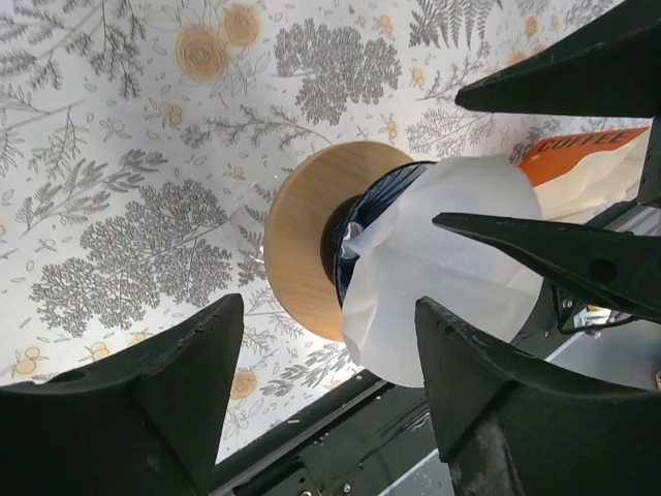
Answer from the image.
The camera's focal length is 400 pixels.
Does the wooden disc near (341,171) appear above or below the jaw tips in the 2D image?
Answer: Above.
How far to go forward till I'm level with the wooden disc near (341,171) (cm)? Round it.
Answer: Roughly 10 centimeters.
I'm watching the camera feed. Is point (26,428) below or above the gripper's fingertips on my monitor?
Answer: Below.
